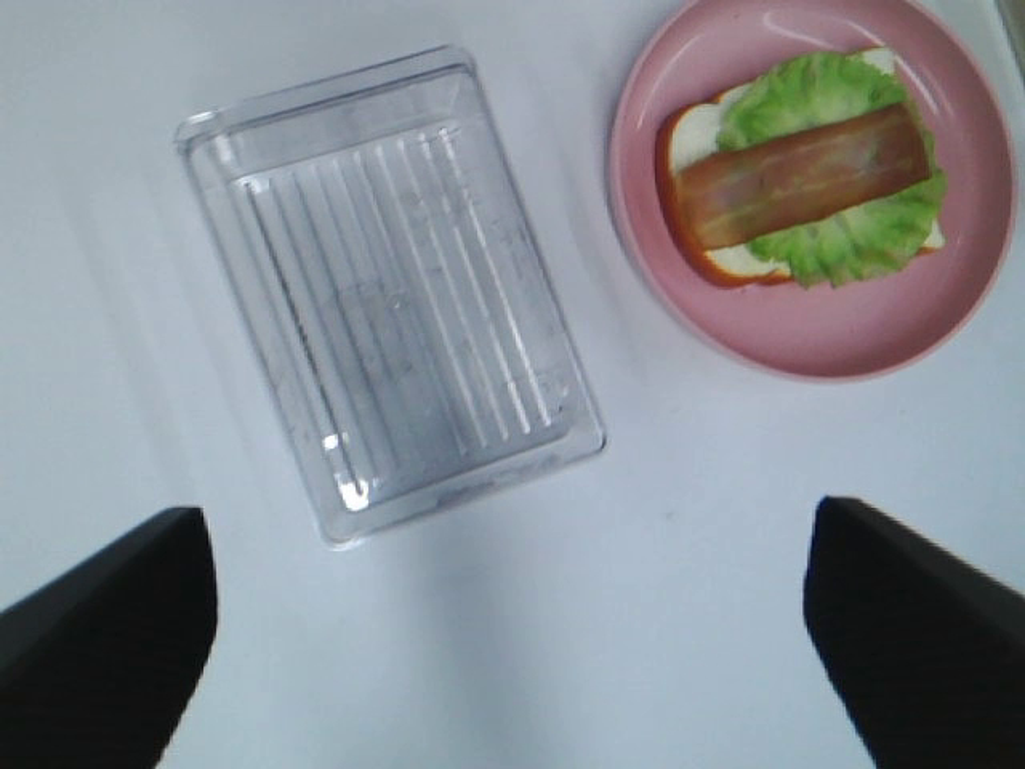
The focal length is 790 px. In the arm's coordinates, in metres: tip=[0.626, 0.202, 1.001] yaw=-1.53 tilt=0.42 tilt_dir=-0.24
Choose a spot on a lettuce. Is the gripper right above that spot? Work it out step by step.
Lettuce: at (867, 241)
Where the gripper would land: (430, 431)
Error right in the picture ≈ 0.213 m
Error up in the picture ≈ 0.097 m
Picture right, in the arm's axes = (cos(yaw), sin(yaw)) = (cos(-1.53), sin(-1.53)) = (0.041, -0.999)
Picture up, in the arm's axes = (-sin(yaw), cos(yaw)) = (0.999, 0.041)
Move = error right × picture right + error up × picture up = 0.213 × (0.041, -0.999) + 0.097 × (0.999, 0.041) = (0.106, -0.209) m
Target = tip + move = (0.626, 0.202) + (0.106, -0.209) = (0.732, -0.007) m
Length of the move = √(0.106² + (-0.209)²) = 0.234 m
Lined up (within 0.02 m)? 0.234 ≥ 0.02, so no
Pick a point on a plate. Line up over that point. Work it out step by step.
Plate: at (856, 329)
Where the gripper would land: (430, 431)
Error right in the picture ≈ 0.218 m
Error up in the picture ≈ 0.054 m
Picture right, in the arm's axes = (cos(yaw), sin(yaw)) = (cos(-1.53), sin(-1.53)) = (0.041, -0.999)
Picture up, in the arm's axes = (-sin(yaw), cos(yaw)) = (0.999, 0.041)
Move = error right × picture right + error up × picture up = 0.218 × (0.041, -0.999) + 0.054 × (0.999, 0.041) = (0.063, -0.216) m
Target = tip + move = (0.626, 0.202) + (0.063, -0.216) = (0.689, -0.014) m
Length of the move = √(0.063² + (-0.216)²) = 0.225 m
Lined up to begin with (within 0.02 m)? 0.225 ≥ 0.02, so no
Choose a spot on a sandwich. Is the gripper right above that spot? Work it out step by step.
Sandwich: at (803, 177)
Where the gripper would land: (430, 431)
Error right in the picture ≈ 0.178 m
Error up in the picture ≈ 0.127 m
Picture right, in the arm's axes = (cos(yaw), sin(yaw)) = (cos(-1.53), sin(-1.53)) = (0.041, -0.999)
Picture up, in the arm's axes = (-sin(yaw), cos(yaw)) = (0.999, 0.041)
Move = error right × picture right + error up × picture up = 0.178 × (0.041, -0.999) + 0.127 × (0.999, 0.041) = (0.134, -0.173) m
Target = tip + move = (0.626, 0.202) + (0.134, -0.173) = (0.760, 0.029) m
Length of the move = √(0.134² + (-0.173)²) = 0.219 m
Lined up (within 0.02 m)? 0.219 ≥ 0.02, so no
